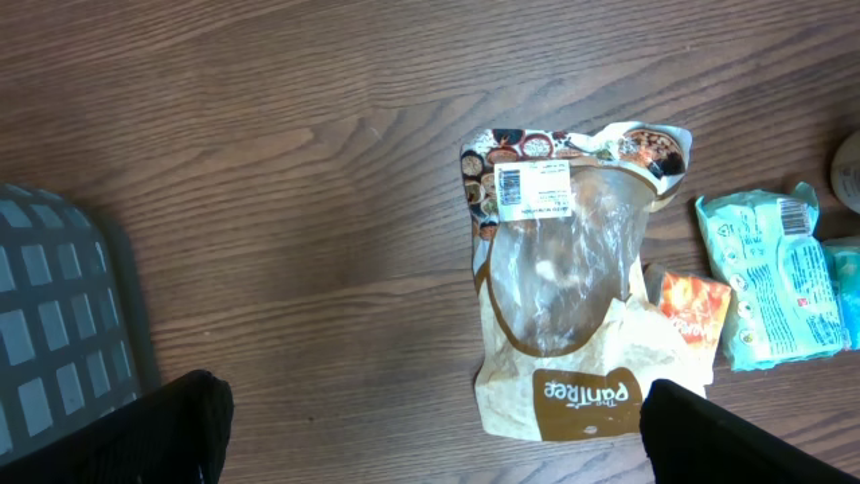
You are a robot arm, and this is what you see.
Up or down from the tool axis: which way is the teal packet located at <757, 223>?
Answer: down
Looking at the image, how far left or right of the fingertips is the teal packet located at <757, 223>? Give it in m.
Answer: 0.224 to the right
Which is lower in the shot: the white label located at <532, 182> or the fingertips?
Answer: the fingertips
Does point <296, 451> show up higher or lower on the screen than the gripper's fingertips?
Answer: lower
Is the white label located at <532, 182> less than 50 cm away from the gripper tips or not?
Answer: yes
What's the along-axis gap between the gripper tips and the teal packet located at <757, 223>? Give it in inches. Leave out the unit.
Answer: 8.0
